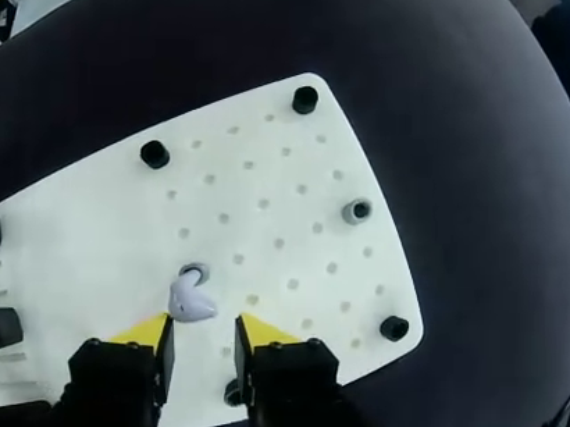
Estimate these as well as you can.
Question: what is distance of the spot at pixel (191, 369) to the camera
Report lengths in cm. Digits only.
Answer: 12.1

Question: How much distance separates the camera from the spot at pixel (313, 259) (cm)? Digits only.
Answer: 13.6

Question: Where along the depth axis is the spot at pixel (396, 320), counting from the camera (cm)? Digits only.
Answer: 12.9

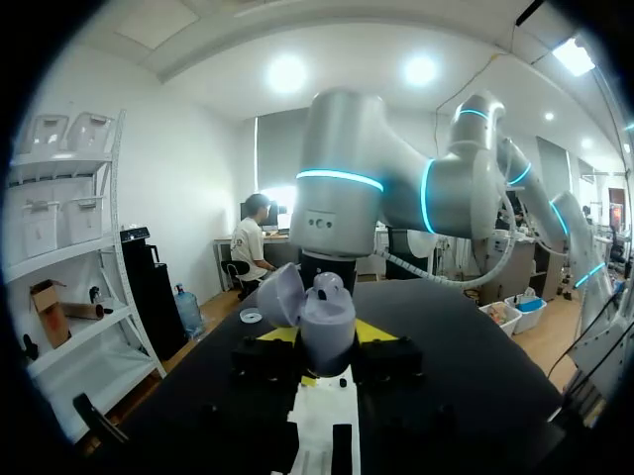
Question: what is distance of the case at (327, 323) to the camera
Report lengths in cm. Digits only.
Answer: 8.2

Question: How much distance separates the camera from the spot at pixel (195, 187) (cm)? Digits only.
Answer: 196.3

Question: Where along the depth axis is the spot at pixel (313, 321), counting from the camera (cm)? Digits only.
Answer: 8.3

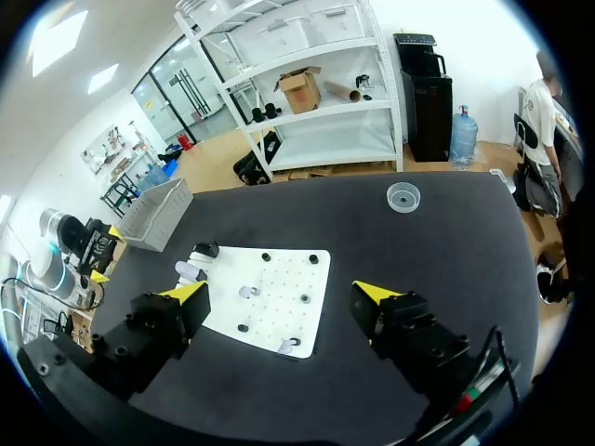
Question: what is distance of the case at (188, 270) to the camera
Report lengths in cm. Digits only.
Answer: 30.4

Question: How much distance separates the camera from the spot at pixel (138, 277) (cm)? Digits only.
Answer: 43.7

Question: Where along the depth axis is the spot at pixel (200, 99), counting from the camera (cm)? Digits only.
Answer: 308.1

